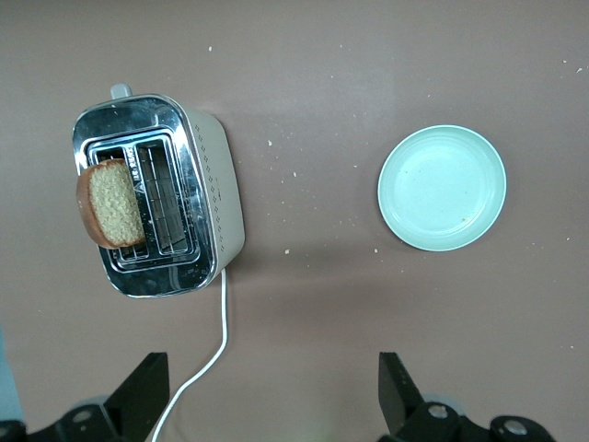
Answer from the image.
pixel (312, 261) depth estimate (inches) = 24.3
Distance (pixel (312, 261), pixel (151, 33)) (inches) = 18.0
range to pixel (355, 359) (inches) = 25.3
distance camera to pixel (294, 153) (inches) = 23.2
